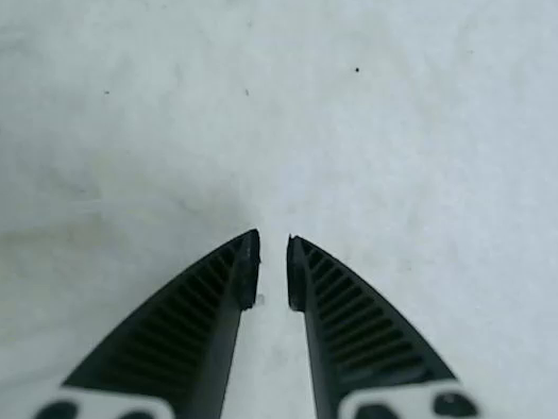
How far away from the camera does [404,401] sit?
3.13 inches

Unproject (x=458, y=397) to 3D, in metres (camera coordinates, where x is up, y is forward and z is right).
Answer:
(-0.032, 0.081, 0.030)

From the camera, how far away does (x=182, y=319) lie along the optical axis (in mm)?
104

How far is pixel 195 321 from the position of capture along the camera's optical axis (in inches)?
4.08

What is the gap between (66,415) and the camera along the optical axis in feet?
0.256

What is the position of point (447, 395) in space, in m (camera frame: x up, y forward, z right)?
(-0.031, 0.081, 0.029)

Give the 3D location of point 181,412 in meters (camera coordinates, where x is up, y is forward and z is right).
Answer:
(-0.034, 0.083, -0.017)

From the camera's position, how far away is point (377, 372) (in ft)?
0.293

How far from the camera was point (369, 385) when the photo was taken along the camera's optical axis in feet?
0.284

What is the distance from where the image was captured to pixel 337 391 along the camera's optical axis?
0.086 m

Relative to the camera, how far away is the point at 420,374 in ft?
0.291

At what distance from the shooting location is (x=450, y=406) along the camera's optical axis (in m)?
0.079
